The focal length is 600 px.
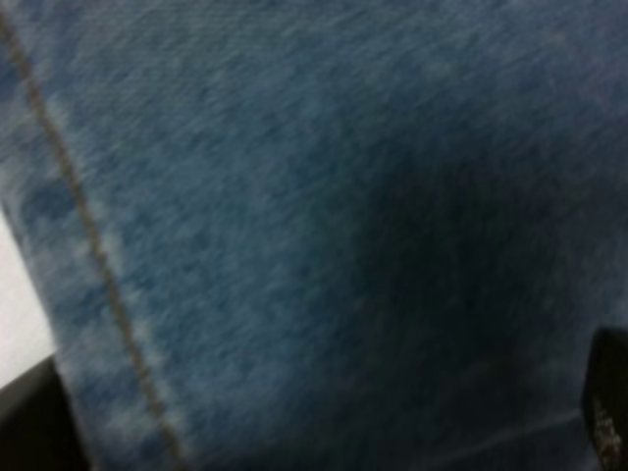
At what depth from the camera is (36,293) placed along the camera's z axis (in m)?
0.109
